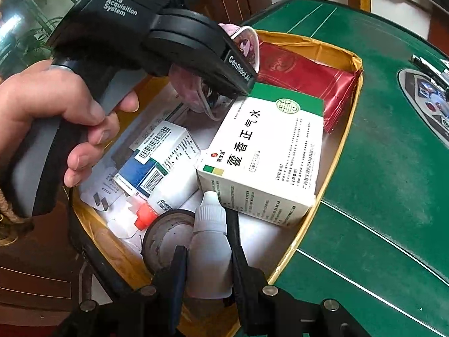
To swap the white bottle located at (210, 251) and the red foil snack packet located at (282, 68), which way should someone at the camera slide the white bottle located at (210, 251), right or left?
right

Starting at the red foil snack packet located at (282, 68) and applying the offset to the white bottle located at (210, 251) twice, on which side of the white bottle located at (210, 251) do you land, right or left?
left

If the white bottle located at (210, 251) gets picked up only if it is not farther from the camera than the red foil snack packet located at (282, 68), does the white bottle located at (210, 251) get picked up?
yes

